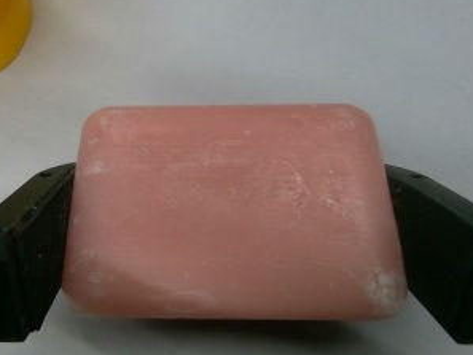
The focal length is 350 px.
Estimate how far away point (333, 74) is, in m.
0.125
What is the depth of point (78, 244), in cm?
7.3
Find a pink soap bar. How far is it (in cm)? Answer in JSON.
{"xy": [231, 223], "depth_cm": 7.2}
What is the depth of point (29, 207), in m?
0.070
